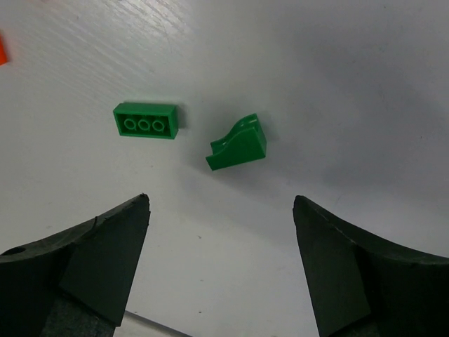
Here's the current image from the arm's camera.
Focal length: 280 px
In a left-right mirrored copy of the photo, which side of the sloped green lego at pixel 238,144 is the flat brick at pixel 145,121 on, left or right? Right
From the viewpoint of someone facing the lens, which side is the sloped green lego at pixel 238,144 on when compared to the flat brick at pixel 145,121, right or left? Left
